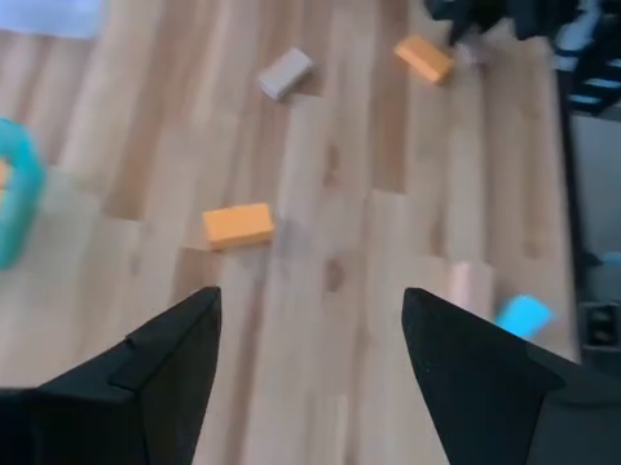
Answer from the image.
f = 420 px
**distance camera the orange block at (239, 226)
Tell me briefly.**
Maybe 0.383 metres.

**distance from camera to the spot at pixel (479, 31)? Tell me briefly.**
I'd estimate 0.494 metres.

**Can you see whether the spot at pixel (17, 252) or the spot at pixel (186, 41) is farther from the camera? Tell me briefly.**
It's the spot at pixel (186, 41).

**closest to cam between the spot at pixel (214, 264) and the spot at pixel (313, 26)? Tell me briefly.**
Looks like the spot at pixel (214, 264).

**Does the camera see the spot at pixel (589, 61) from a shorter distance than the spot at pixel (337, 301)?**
No

